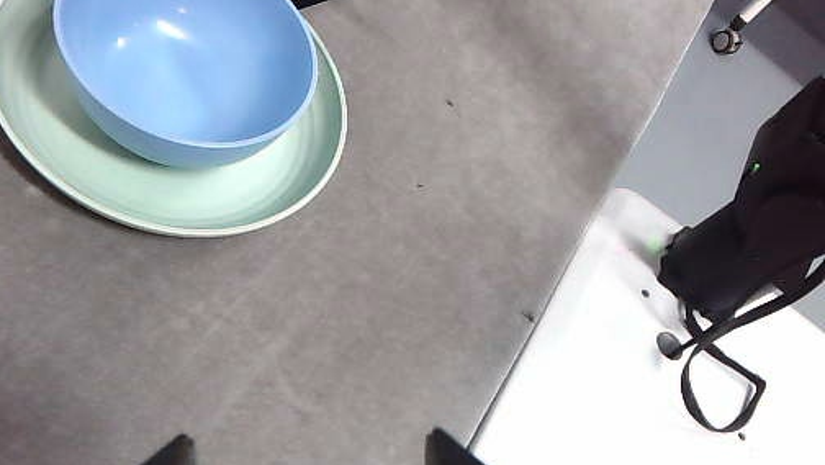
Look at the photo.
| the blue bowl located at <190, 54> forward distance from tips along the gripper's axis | 35.5 centimetres. |
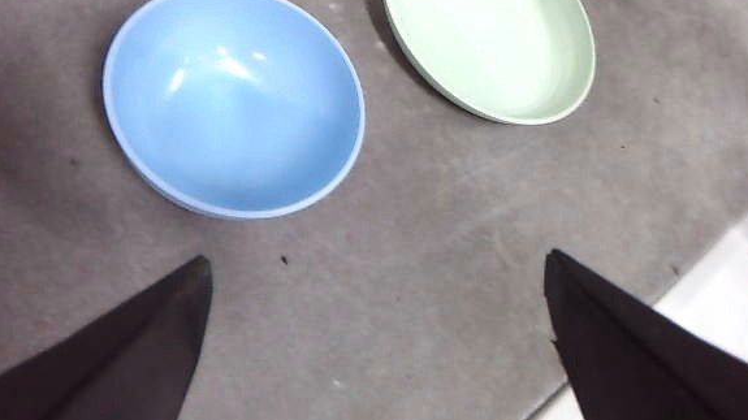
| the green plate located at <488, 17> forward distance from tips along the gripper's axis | 38.6 centimetres. |
